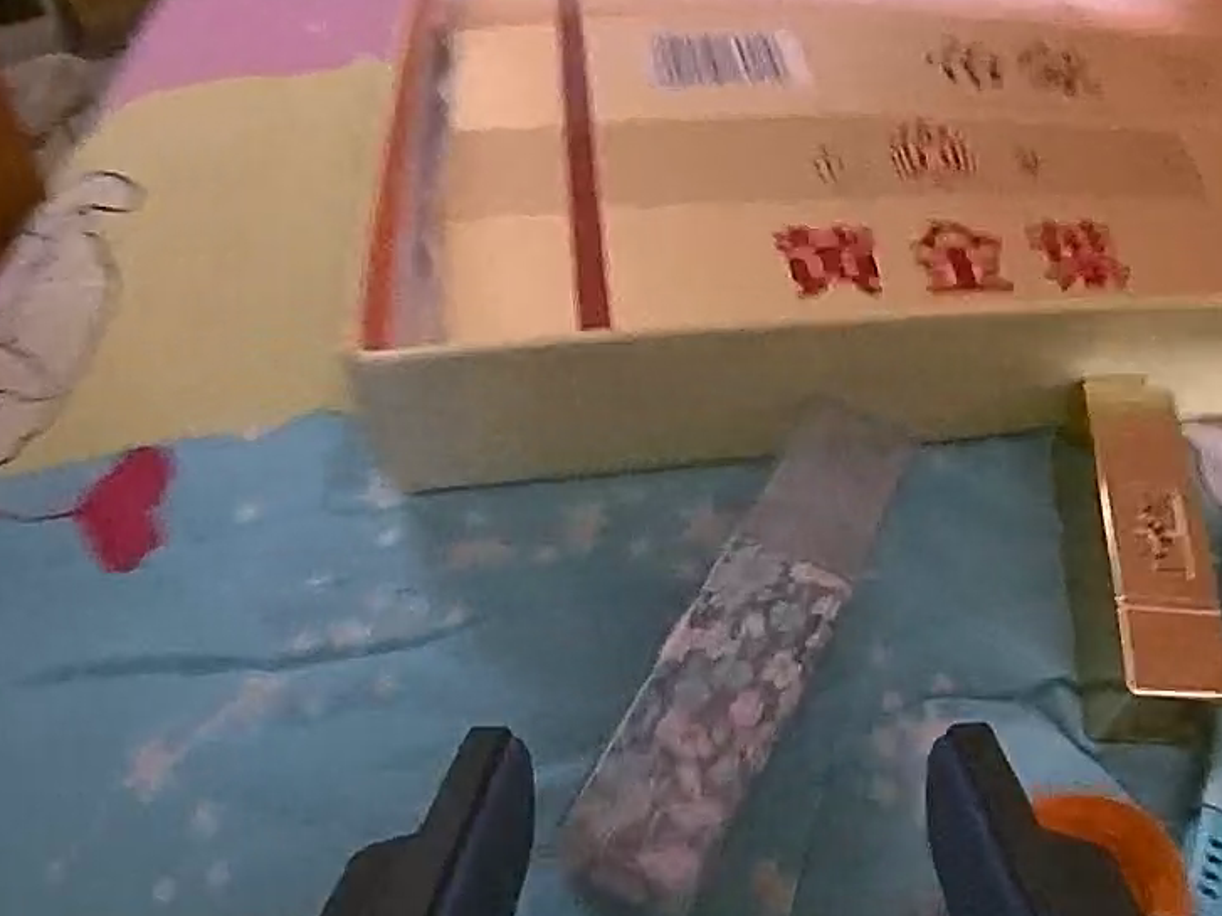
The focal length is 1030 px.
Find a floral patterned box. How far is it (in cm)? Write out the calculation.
Position in the image: (747, 656)
Edges: (674, 625), (806, 696)
Apparent size = √((806 − 674)² + (696 − 625)²) = 150 px
Physical size ≈ 2.0 cm
Distance from the camera = focal length × physical size / apparent size = 1030 × 2.0 / 150 = 13.7 cm
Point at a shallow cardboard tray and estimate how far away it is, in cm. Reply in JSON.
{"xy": [999, 387], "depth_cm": 17.1}
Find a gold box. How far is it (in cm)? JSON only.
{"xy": [1158, 563], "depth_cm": 14.9}
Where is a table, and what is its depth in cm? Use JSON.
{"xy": [108, 656], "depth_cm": 14.4}
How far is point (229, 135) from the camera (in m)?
0.23
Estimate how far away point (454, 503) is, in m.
0.17
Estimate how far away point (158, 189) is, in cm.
21.5
